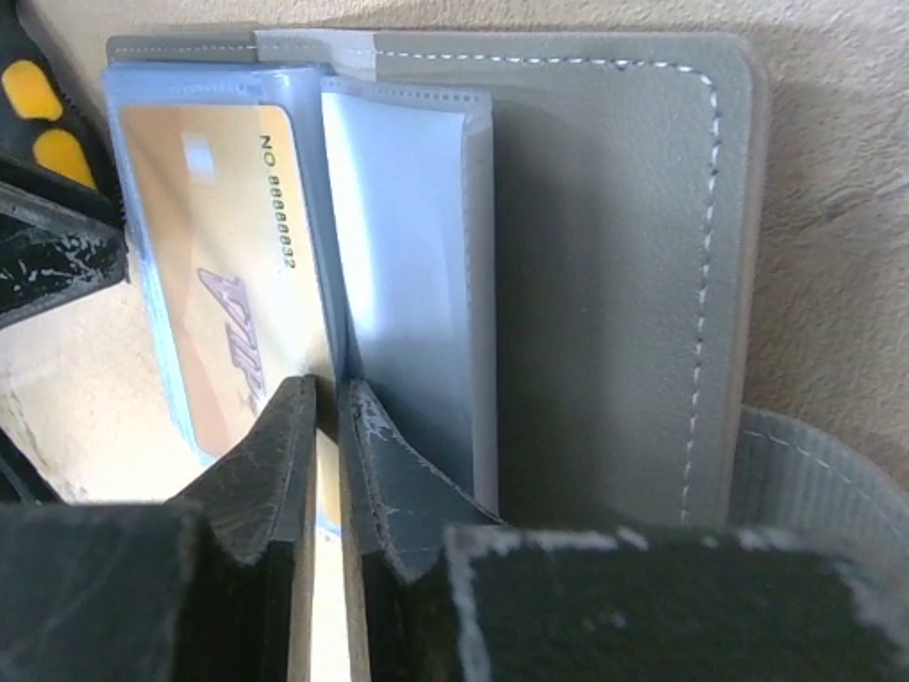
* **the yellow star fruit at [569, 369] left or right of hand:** not in view
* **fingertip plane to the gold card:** 24 millimeters
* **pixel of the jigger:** no jigger in this image
